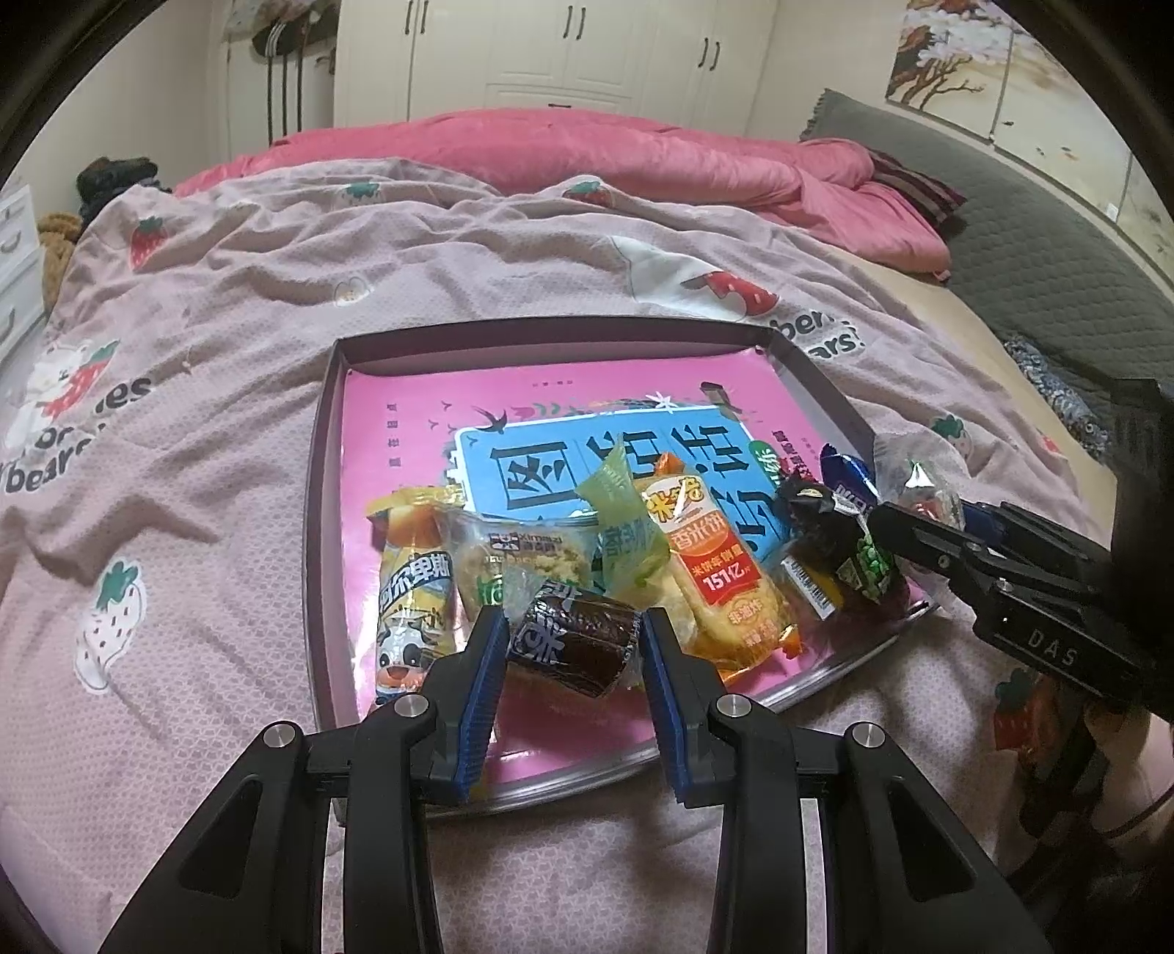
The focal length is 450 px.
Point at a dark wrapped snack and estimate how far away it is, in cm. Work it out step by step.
Location: (573, 639)
Opposite edges: (524, 614), (628, 661)
Size in pixels = sqrt((628 - 524)^2 + (661 - 614)^2) = 114 px
True size ≈ 2.8 cm
Distance from the camera = focal length * true size / size in pixels = 450 * 2.8 / 114 = 11.1 cm
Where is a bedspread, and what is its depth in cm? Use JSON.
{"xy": [221, 309], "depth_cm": 23.4}
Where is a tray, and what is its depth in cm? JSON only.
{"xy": [323, 514], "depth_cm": 15.7}
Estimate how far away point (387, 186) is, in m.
0.371
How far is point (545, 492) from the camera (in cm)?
20.5
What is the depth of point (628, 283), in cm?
34.7
